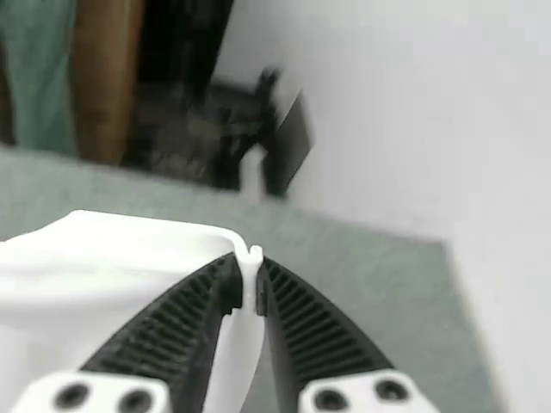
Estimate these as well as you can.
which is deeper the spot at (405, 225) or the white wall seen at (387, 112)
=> The white wall seen at (387, 112).
